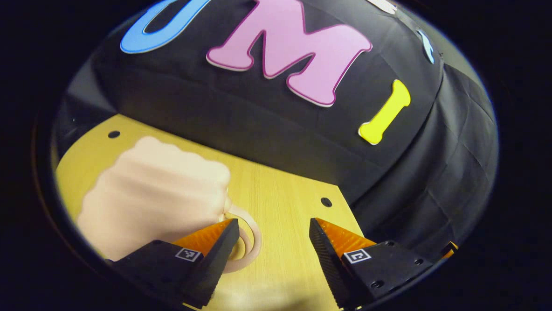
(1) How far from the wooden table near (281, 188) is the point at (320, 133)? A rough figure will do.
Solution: Approximately 10 in.
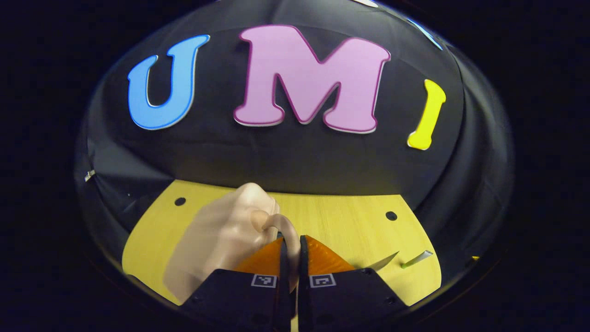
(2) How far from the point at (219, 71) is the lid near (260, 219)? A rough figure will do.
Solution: Approximately 13 in.
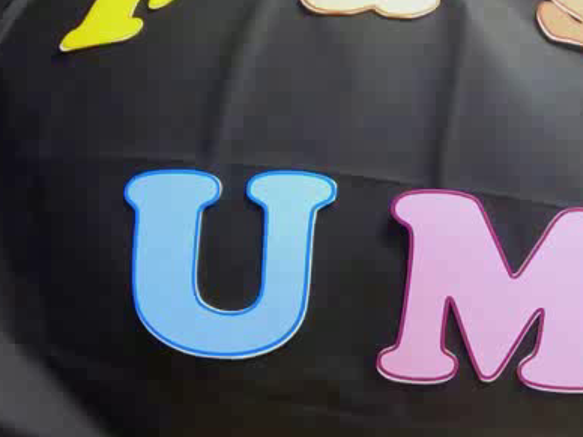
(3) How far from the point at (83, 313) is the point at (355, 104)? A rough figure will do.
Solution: Approximately 22 in.
